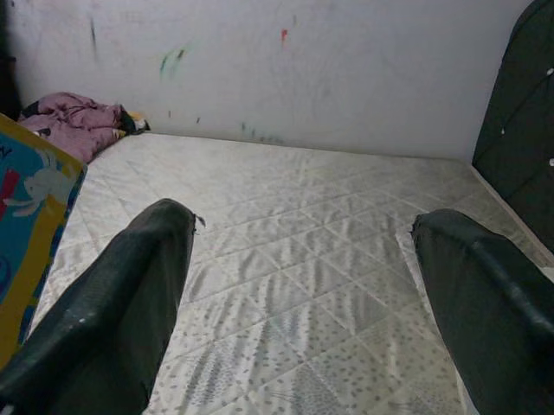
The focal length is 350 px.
Point <121, 143> is at a depth of 51.2 inches.
The distance between the lens and point <232, 380> is 18.8 inches.
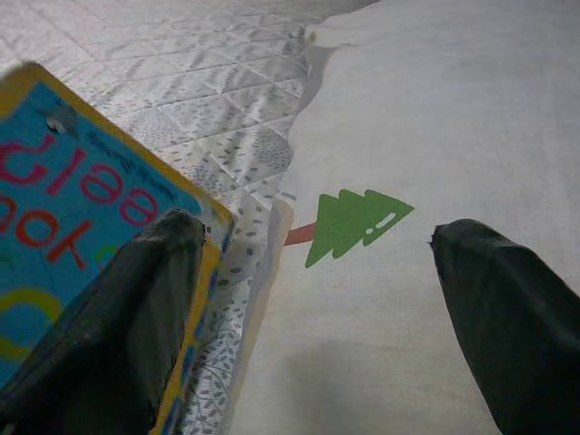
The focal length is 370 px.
Point <272, 308> is at a depth of 6.2 inches.
The distance between the lens and point <248, 420> is 5.4 inches.
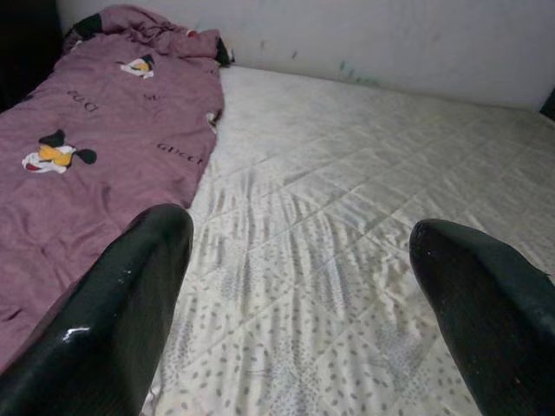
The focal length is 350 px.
Point <38, 223> is at a depth of 19.5 inches.
The distance between the lens and point <265, 254> is 21.5 inches.
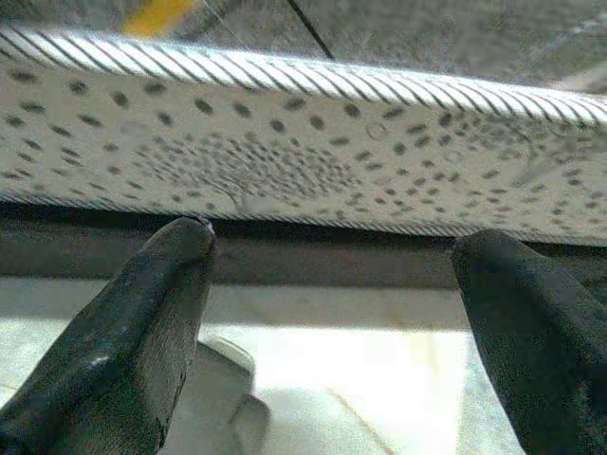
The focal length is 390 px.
Point <48, 190> is at a depth of 8.6 inches.
The distance between the lens and point <558, 160> is 7.1 inches.
